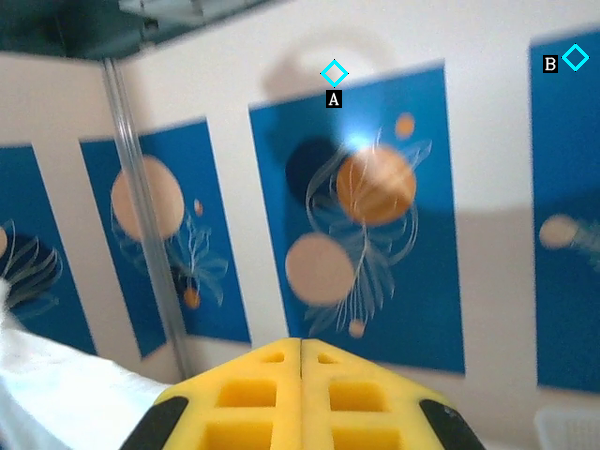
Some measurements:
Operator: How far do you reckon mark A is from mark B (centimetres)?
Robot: Roughly 38.5 cm.
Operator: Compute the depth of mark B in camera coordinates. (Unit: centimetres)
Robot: Roughly 54.8 cm.
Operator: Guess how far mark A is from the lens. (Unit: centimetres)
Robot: Roughly 71.7 cm.
